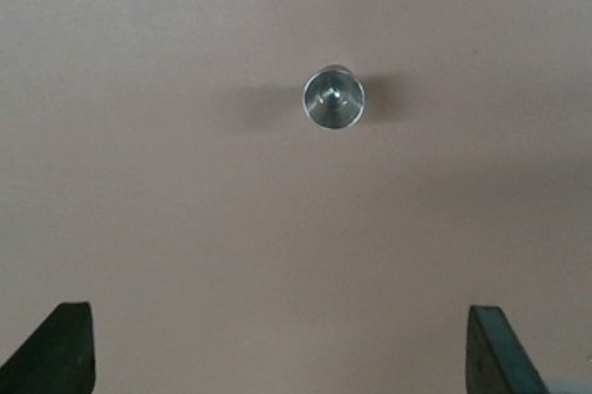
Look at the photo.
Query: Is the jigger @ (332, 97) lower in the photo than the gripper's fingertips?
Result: No.
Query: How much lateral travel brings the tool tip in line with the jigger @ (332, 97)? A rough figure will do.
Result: Should be 2 cm to the right.
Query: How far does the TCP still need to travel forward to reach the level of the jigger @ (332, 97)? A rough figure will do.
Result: About 44 cm.
